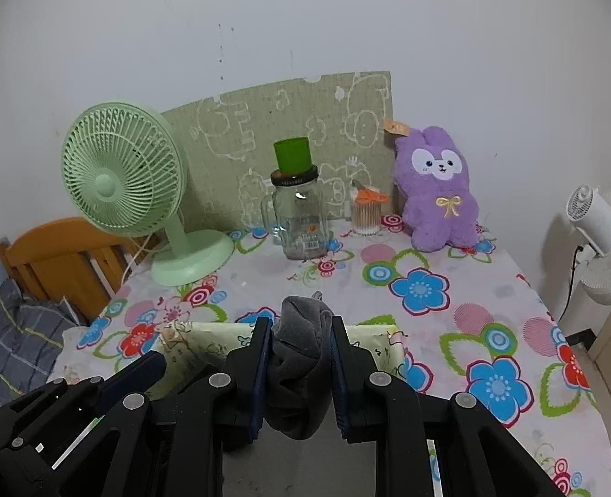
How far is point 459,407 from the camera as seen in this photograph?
0.061 m

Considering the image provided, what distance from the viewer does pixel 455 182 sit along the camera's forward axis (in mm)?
396

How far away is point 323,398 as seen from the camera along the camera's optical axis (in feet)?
0.331

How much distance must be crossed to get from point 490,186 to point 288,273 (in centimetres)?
46.6

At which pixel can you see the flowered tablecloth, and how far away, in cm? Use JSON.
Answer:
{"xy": [461, 321], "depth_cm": 29.2}

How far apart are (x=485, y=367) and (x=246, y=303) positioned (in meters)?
0.317

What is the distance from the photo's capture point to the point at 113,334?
35.5 centimetres

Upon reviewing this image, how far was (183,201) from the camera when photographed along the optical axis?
1.882 feet

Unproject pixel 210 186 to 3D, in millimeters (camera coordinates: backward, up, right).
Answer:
(-553, 128, -195)

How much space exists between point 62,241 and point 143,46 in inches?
23.59

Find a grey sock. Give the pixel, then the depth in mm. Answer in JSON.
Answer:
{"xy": [301, 353], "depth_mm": 98}

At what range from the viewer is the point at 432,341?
0.278 meters

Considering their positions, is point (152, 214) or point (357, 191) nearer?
point (152, 214)

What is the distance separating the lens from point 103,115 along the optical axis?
10.60 inches

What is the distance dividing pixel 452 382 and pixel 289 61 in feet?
1.730

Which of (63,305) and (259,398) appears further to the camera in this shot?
(63,305)

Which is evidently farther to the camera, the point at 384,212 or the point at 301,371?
the point at 384,212

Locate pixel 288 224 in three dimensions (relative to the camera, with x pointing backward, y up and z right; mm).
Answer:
(-423, 35, -25)

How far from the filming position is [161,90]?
44.4 cm
